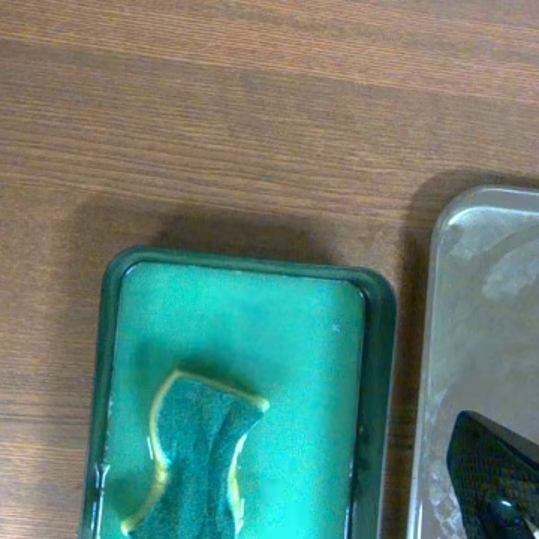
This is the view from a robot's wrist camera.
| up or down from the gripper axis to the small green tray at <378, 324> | Down. |
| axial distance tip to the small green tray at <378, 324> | 22 centimeters. |
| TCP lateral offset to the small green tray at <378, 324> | Right: 11 centimeters. |
